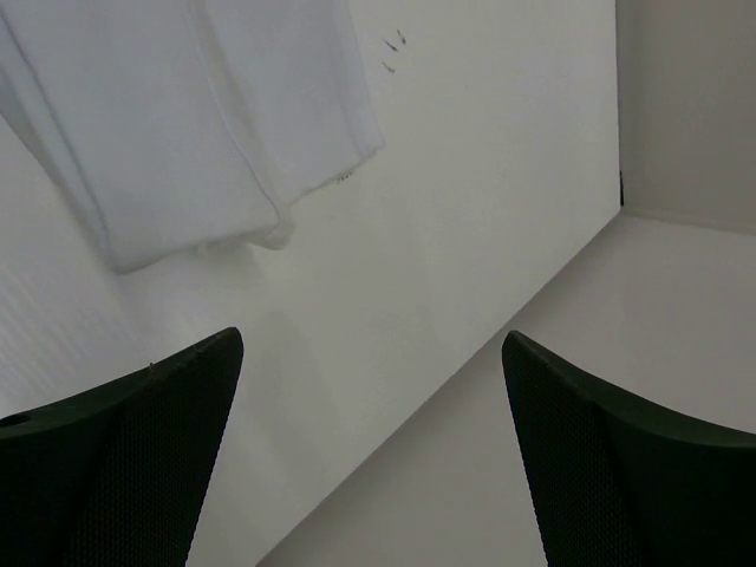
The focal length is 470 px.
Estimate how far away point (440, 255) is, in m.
0.395
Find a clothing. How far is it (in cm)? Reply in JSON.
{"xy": [177, 118], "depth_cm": 22.9}
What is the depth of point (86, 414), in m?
0.080
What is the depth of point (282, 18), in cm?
25.7
